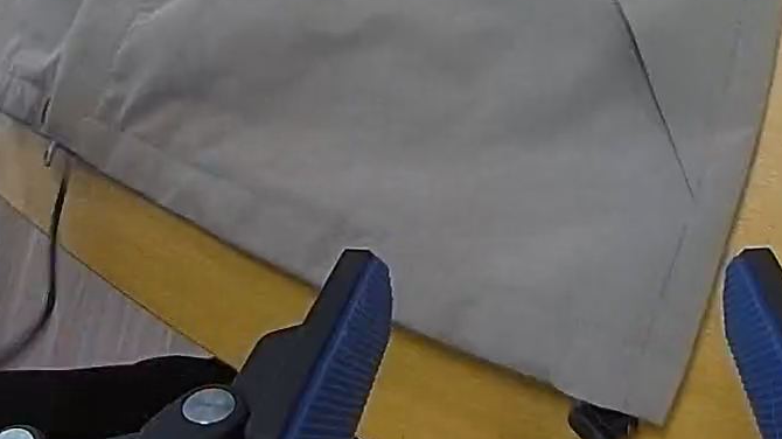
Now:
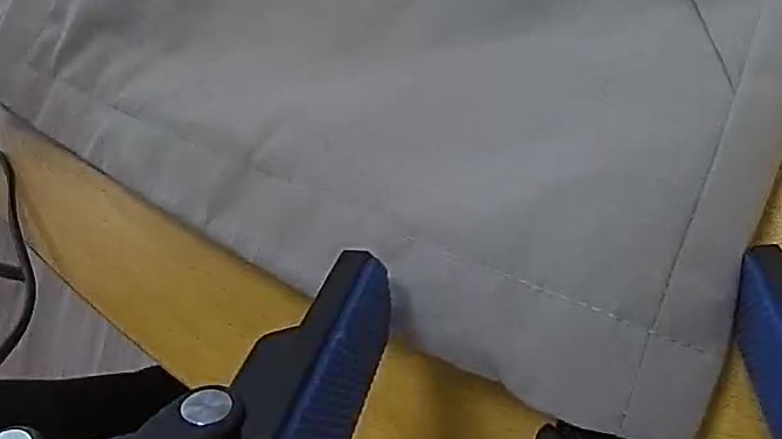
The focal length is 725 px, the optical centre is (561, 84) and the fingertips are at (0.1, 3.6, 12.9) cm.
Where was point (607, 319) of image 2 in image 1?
[607, 344]
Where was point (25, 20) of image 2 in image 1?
[85, 76]
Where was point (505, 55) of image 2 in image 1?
[535, 162]
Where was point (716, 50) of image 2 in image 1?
[683, 171]
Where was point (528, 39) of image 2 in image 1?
[551, 151]
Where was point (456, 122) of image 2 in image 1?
[500, 207]
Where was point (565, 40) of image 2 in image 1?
[578, 155]
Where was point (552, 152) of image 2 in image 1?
[570, 233]
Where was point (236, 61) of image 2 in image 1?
[313, 143]
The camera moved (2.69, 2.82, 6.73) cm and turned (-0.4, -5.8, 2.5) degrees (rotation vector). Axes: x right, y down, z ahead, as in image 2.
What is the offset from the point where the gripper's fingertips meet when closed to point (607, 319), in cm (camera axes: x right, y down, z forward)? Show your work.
Match in image 1: (607, 344)
Lens distortion: small
With the camera's turn undone = (607, 344) rotated by (0.4, 5.8, -2.5) degrees = (693, 338)
Shift in x = 693 - 607 = 86 px
Pixels from centre = 693 - 561 = 132 px
Depth = (focal length * move right - pixels from centre * move ahead) / shift = (725 * 2.69 - 132 * 6.73) / 86 = (1950.25 - 888.36) / 86 = 1061.89 / 86 = 12.3 cm
Right of the camera = (x - centre x) * depth / focal length = (607 - 561) * 12.3 / 725 = 0.8 cm
Down from the camera = (y - centre y) * depth / focal length = (319 - 84) * 12.3 / 725 = 4.0 cm
Offset = (right, down, depth) - fingertips = (0.8, 4.0, 12.3) - (0.1, 3.6, 12.9) = (0.7, 0.4, -0.6) cm
Between the fingers? yes
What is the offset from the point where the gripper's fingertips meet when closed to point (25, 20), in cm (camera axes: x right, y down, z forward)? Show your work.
Match in image 1: (85, 76)
Lens distortion: too large to triangulate
Depth: about 23.4 cm
Right of the camera: about -21.8 cm
Down from the camera: about -2.6 cm
Offset = (right, down, depth) - fingertips = (-21.8, -2.6, 23.4) - (0.1, 3.6, 12.9) = (-21.9, -6.2, 10.5) cm
Between the fingers? no
